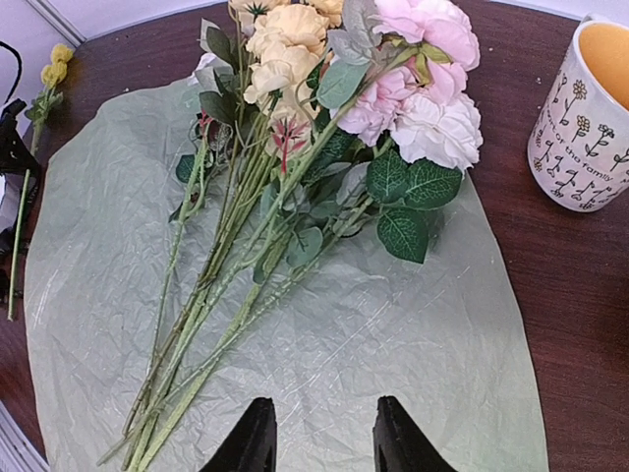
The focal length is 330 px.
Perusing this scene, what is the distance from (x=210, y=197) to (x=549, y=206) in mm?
289

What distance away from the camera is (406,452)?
0.203 feet

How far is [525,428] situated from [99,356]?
0.383 metres

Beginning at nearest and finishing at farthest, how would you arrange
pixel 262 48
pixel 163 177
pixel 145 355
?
pixel 262 48
pixel 145 355
pixel 163 177

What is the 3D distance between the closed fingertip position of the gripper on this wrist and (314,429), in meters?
0.147

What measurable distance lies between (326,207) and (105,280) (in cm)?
25.1

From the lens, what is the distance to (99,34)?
1.849 ft

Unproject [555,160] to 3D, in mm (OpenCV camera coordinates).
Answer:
(160, -49, 183)

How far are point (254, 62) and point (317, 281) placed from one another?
18.7cm

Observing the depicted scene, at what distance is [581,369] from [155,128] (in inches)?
17.94

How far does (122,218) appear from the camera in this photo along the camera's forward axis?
31.0 centimetres

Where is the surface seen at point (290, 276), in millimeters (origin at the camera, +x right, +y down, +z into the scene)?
(-22, 32, 250)

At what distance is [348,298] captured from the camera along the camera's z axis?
23.6 centimetres

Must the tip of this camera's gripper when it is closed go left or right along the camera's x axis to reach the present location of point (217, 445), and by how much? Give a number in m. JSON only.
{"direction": "left", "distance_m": 0.083}

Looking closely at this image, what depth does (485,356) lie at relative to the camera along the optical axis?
0.199m

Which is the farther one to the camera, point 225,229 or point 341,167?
point 225,229

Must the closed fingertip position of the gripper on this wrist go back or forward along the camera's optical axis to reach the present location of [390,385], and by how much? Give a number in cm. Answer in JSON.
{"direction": "forward", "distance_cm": 11.7}

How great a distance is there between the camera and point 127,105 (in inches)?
13.33

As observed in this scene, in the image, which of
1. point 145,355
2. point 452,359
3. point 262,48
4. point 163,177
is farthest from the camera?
point 163,177

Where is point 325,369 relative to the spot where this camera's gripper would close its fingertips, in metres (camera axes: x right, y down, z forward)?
(0.003, 0.041, 0.132)

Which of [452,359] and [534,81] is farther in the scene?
[534,81]

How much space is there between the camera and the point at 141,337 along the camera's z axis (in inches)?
10.54

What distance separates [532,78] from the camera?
0.253 m

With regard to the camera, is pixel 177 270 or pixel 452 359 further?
pixel 177 270

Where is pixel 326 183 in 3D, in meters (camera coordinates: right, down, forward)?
(0.005, -0.035, 0.228)

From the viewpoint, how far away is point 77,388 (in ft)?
0.888

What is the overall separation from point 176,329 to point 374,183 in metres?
0.197
